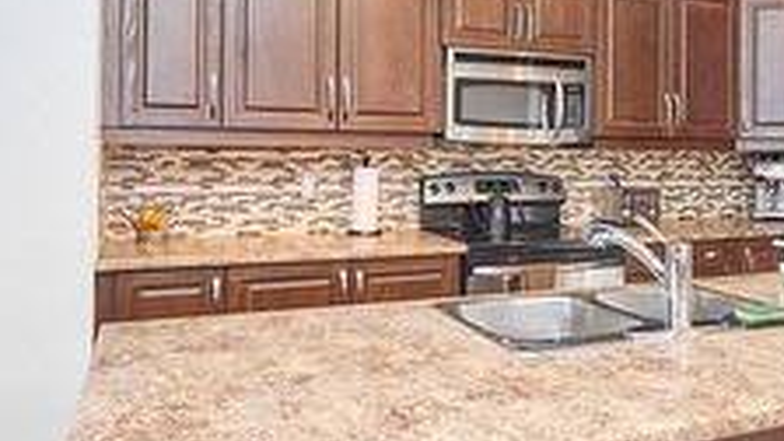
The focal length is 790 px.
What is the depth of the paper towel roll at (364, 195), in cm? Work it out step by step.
Edge pixels: (365, 163), (364, 235)
Physical span: about 32.4 cm
Span in pixels = sqrt((365 - 364)^2 + (235 - 163)^2) = 72 px
Distance = focal length * physical span / span in pixels = 790 * 32.4 / 72 = 355.5 cm
